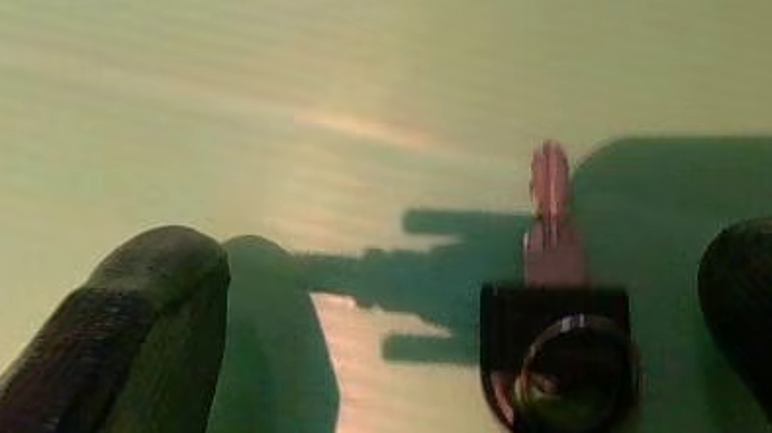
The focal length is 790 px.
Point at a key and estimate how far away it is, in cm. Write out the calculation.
Location: (553, 314)
Endpoints: (480, 307), (613, 286)
Size in pixels = √((613 - 480)² + (307 - 286)²) = 135 px
True size ≈ 1.7 cm
Distance = focal length · true size / size in pixels = 790 · 1.7 / 135 = 9.9 cm
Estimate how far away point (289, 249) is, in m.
0.115
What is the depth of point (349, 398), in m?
0.106
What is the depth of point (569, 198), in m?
0.111
